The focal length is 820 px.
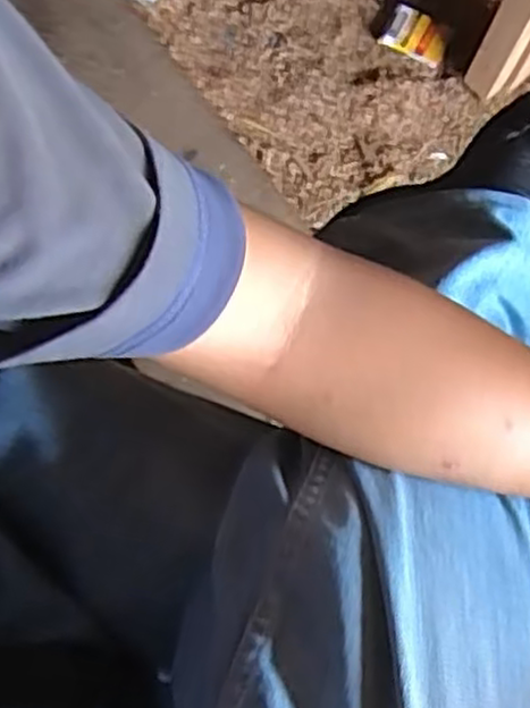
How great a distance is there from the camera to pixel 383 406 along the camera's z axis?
13.87 inches

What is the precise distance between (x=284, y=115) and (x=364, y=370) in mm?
825

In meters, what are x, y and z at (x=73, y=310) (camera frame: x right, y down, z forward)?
(-0.072, -0.017, 0.320)

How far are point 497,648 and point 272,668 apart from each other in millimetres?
95

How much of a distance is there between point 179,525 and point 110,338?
0.13 meters

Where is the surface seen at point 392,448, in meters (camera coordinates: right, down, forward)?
(0.057, 0.042, 0.360)

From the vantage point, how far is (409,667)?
0.981ft

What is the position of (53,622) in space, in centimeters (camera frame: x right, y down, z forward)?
(-10.1, 13.0, 41.3)

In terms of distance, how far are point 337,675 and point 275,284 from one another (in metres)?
0.16

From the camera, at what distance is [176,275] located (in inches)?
12.60

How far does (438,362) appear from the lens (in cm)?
35.1

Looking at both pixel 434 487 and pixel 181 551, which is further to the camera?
pixel 181 551

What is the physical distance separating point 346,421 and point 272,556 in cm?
6.6

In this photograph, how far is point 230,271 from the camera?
332mm

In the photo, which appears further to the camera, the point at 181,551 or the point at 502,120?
the point at 502,120

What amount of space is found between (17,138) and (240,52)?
93.1cm

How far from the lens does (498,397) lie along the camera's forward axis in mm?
352

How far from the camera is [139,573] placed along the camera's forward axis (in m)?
0.42

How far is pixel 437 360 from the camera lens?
352 millimetres

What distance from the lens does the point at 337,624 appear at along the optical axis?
0.31 metres

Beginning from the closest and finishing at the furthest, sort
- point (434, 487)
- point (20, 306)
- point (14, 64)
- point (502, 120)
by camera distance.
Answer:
point (14, 64), point (20, 306), point (434, 487), point (502, 120)

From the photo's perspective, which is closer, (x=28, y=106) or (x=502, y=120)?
(x=28, y=106)

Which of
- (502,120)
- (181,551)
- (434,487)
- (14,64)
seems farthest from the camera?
(502,120)
